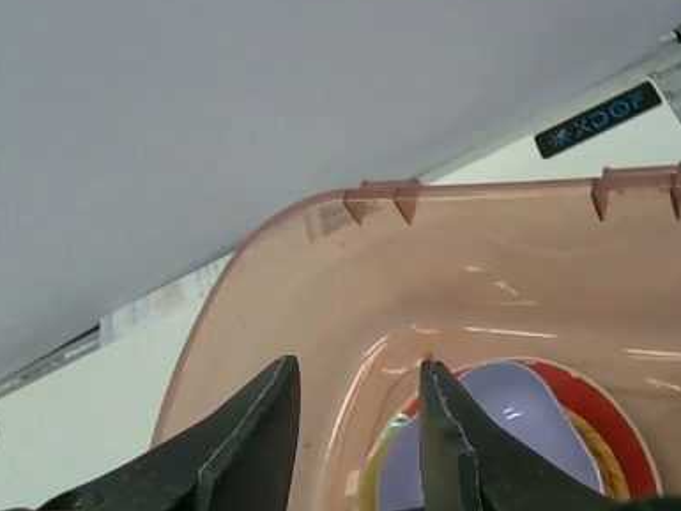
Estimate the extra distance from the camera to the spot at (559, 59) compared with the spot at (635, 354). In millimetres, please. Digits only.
165
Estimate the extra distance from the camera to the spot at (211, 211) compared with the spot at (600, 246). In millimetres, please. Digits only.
317
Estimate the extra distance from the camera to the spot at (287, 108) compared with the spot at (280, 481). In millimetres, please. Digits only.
534
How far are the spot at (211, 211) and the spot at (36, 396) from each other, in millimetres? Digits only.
328
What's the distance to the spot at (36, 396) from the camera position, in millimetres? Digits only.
846
